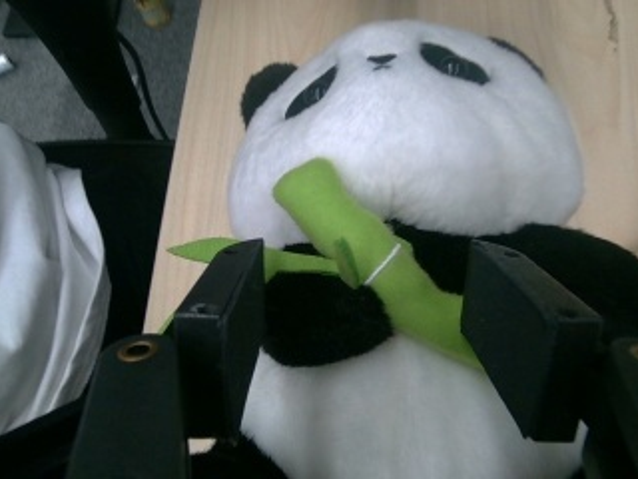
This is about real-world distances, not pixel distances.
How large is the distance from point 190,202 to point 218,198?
16 mm

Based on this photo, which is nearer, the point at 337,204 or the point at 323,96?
the point at 337,204

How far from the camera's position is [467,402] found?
4.35 inches

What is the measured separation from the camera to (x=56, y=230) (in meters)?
0.316

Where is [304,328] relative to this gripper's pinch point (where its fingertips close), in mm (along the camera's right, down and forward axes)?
(-14, 16, 7)

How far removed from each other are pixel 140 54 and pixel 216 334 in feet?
4.133

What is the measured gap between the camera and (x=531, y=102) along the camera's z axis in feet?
0.488

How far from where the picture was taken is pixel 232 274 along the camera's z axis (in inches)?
3.36

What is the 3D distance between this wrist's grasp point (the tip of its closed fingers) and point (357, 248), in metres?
0.007

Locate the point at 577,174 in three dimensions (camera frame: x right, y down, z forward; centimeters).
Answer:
(9.1, -2.3, 15.1)

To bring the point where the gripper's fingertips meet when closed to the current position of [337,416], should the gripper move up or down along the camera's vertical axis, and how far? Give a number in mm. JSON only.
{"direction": "down", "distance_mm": 39}

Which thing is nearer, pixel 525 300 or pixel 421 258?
pixel 525 300

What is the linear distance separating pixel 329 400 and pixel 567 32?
0.890 feet

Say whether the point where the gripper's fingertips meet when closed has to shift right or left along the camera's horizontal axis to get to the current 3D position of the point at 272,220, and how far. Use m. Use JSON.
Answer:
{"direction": "left", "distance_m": 0.026}

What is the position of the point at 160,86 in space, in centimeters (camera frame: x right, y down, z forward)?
(-40.1, -38.6, 109.4)

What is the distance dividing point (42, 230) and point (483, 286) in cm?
31.2

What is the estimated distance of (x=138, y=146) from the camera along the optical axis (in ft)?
1.600

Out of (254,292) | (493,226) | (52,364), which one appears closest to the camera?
(254,292)

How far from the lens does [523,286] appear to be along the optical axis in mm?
77

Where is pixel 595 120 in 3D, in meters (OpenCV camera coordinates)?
(0.158, -0.068, 0.246)

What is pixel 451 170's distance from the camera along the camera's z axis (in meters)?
0.129

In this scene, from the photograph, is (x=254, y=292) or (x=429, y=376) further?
(x=429, y=376)

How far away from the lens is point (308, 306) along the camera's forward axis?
0.119 meters

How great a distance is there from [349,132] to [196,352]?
8.5 centimetres

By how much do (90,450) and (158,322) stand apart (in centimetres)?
18.9

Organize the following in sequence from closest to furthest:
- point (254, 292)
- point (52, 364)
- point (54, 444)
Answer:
point (54, 444), point (254, 292), point (52, 364)

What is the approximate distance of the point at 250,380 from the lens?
87mm
